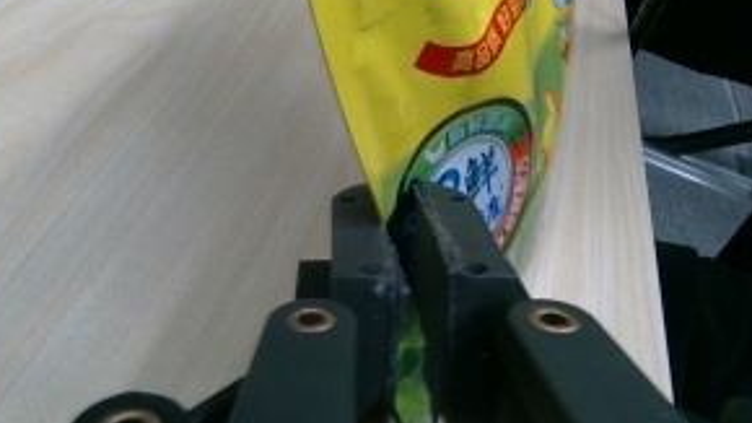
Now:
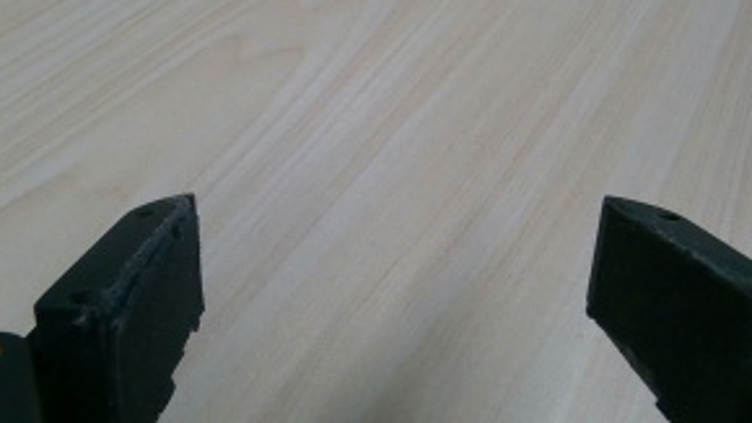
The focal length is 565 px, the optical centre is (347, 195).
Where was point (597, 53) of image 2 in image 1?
[300, 177]
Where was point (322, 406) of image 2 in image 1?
out of view
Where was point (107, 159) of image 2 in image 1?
out of view
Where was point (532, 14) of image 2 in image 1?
[230, 141]
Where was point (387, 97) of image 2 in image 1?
[49, 279]
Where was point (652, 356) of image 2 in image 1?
on the gripper
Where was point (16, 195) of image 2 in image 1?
out of view
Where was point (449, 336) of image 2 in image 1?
out of view
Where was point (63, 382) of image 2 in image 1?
on the gripper
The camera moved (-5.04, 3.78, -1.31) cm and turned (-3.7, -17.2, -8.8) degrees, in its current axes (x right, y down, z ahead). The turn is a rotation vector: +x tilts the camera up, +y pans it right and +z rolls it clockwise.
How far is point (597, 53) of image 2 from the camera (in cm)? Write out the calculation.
Same point in image 1: (300, 177)
Lens distortion: small
Corrected for the turn = (300, 177) rotated by (3.7, 17.2, 8.8) degrees = (478, 146)
Disparity in x = 478 - 597 = -119 px
Pixels from centre = 478 - 347 = 131 px
Depth = (focal length · move right - pixels from centre · move ahead) / disparity = (565 · (-5.04) - 131 · (-1.31)) / (-119) = (-2847.6 - (-171.61)) / (-119) = -2675.99 / (-119) = 22.5 cm
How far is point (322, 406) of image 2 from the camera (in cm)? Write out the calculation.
Same point in image 1: out of view, so can't triangulate
Depth by eye ≈ 13.8 cm
